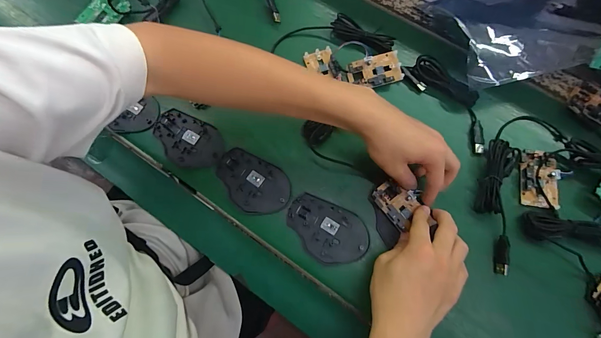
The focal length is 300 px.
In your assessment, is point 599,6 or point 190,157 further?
point 599,6

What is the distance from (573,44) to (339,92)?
36.5 centimetres

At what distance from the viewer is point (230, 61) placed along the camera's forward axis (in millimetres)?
297

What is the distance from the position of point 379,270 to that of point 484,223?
0.172m

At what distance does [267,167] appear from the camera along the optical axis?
410mm

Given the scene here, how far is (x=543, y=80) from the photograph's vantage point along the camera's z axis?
443 mm

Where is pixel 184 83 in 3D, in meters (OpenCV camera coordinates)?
(-0.115, -0.086, 0.296)

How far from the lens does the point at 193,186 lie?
1.355ft

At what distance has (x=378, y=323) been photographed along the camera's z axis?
29.1 centimetres

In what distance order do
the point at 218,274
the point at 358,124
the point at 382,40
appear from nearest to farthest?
the point at 358,124 → the point at 382,40 → the point at 218,274

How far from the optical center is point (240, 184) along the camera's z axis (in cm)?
40.4

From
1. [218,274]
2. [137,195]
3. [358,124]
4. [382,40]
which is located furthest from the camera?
[218,274]

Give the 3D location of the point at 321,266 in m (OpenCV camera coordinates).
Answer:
(0.027, 0.124, 0.376)

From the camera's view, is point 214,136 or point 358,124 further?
point 214,136

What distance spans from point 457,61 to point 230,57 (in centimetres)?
33.9

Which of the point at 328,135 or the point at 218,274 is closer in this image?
the point at 328,135

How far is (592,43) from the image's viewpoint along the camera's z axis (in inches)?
16.18

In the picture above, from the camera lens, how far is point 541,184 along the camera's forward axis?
39.8cm

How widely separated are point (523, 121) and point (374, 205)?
10.03 inches

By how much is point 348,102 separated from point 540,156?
0.293 metres

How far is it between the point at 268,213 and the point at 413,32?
1.172 ft

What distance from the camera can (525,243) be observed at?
15.01 inches

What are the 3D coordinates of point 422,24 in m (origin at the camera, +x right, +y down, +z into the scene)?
(0.194, -0.231, 0.473)
